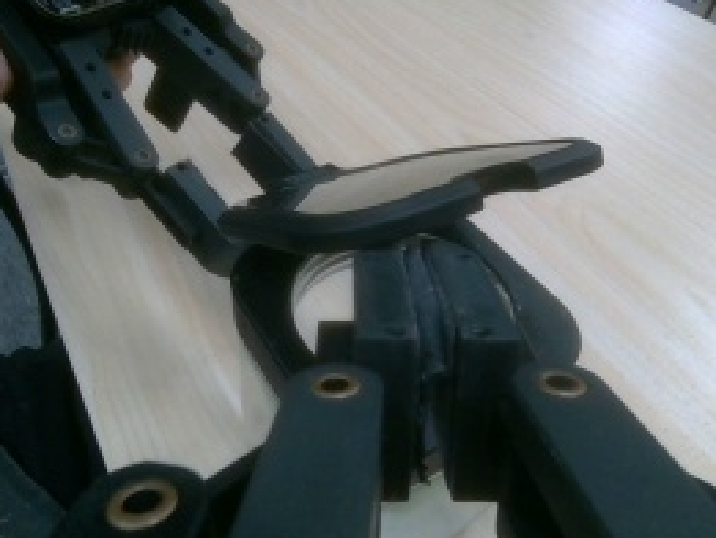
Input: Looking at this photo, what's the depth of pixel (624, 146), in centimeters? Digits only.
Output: 37.4
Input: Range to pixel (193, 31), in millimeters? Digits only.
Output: 212
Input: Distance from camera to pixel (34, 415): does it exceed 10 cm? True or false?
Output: true
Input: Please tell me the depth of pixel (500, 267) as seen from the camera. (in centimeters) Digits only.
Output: 15.8
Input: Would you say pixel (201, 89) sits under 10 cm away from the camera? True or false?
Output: false
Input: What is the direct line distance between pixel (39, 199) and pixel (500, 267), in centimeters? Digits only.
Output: 23.0
